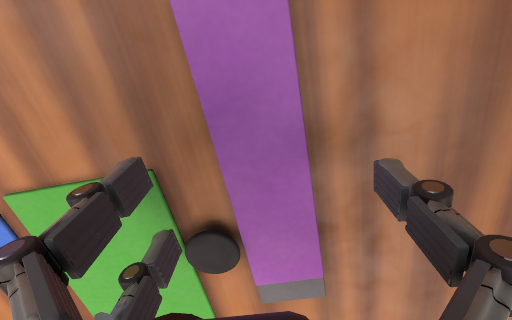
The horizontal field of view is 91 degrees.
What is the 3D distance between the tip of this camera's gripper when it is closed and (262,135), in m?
0.036

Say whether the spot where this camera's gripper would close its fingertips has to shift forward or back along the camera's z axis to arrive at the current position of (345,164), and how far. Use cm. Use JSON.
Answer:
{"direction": "forward", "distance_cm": 2.0}

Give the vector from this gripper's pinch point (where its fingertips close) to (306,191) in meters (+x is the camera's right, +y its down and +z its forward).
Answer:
(0.031, 0.003, 0.024)

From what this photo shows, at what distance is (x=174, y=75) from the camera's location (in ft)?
0.493

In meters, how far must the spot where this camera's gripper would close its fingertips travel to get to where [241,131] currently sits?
0.040

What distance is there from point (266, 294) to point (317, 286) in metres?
0.047

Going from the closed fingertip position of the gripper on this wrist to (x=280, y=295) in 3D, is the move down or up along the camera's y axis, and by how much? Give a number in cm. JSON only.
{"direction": "down", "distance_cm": 10.4}

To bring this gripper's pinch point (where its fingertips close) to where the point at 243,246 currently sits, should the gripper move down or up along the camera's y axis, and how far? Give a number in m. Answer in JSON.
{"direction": "down", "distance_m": 0.052}

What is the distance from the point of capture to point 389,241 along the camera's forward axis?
7.98 inches

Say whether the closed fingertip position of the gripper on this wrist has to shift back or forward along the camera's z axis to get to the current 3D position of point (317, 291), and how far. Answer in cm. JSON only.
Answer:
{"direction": "forward", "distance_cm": 7.3}

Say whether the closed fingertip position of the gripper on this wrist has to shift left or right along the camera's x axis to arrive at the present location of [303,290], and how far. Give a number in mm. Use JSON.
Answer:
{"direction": "right", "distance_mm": 38}

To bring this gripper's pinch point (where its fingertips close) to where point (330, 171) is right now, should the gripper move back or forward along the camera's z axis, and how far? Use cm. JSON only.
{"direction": "forward", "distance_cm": 2.3}

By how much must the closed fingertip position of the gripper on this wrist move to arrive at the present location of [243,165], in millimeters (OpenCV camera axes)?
(-13, -16, 16)

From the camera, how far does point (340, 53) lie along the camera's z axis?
14.3cm

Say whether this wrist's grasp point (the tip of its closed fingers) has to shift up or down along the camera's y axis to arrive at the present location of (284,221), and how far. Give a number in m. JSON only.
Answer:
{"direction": "down", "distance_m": 0.027}

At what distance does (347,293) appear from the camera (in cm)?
23.1

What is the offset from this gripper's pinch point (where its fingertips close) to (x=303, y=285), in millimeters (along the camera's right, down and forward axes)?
(37, 92, 70)

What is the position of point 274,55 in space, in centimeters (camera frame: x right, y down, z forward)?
(1.0, -5.8, 13.9)
